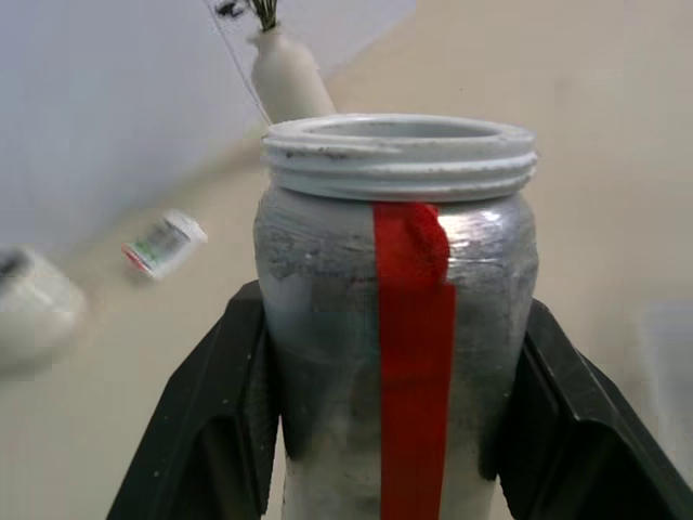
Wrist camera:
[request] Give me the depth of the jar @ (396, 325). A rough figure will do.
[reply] I'd say 6 centimeters.
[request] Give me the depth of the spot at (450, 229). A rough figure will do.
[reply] I'd say 6 centimeters.
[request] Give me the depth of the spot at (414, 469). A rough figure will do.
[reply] I'd say 6 centimeters.
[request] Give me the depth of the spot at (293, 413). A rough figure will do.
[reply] I'd say 7 centimeters.
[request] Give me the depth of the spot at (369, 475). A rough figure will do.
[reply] I'd say 7 centimeters.
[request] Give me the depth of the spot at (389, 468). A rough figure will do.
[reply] I'd say 6 centimeters.
